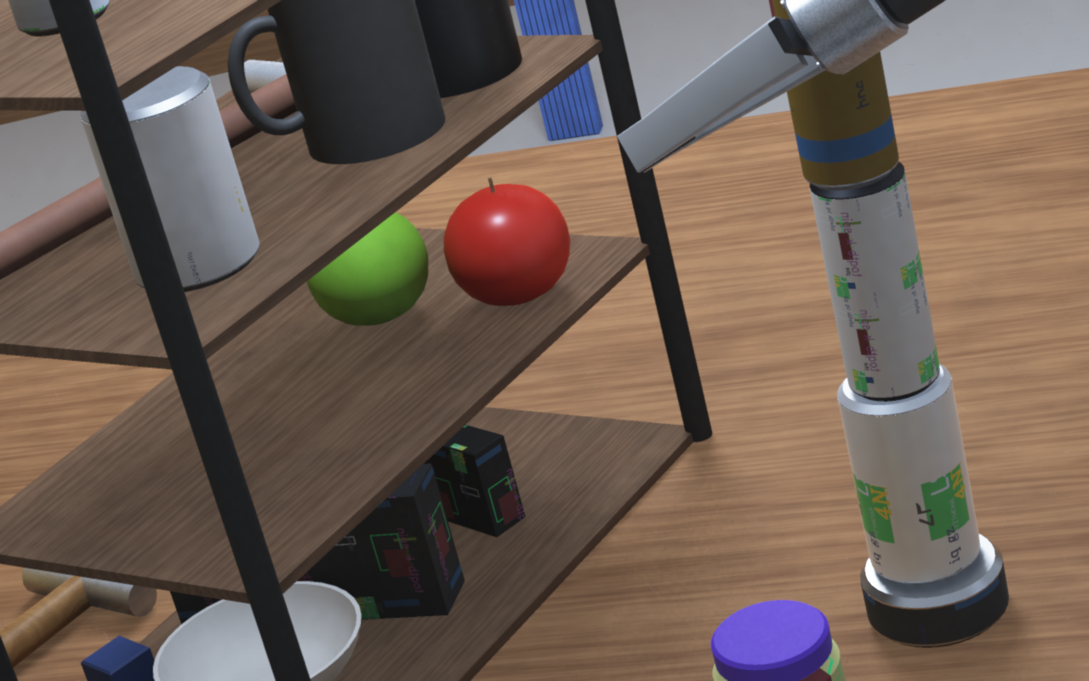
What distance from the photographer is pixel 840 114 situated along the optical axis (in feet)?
4.184

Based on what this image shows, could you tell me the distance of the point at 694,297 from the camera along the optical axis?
1.911 meters

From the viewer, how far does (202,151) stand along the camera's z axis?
1317 millimetres

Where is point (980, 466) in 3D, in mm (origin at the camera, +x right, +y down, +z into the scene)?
(288, 83, 1580)

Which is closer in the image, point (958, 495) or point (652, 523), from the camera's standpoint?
point (958, 495)

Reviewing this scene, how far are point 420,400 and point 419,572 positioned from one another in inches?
4.70

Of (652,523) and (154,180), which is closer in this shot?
(154,180)

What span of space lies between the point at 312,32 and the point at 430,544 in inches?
13.25

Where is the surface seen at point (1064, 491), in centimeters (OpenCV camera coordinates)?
(33.2, 9.6, 152.9)

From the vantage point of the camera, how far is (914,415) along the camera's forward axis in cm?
135.4

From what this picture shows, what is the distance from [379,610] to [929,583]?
14.58 inches

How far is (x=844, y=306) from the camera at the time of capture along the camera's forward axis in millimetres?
1338

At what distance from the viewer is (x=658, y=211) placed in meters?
1.623

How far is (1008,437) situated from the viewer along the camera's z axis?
63.16 inches

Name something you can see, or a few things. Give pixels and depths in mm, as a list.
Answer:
- can (938, 603): 1391 mm

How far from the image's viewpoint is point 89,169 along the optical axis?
4744 mm

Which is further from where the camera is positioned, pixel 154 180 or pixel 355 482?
pixel 355 482

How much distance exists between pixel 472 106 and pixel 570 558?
0.306m
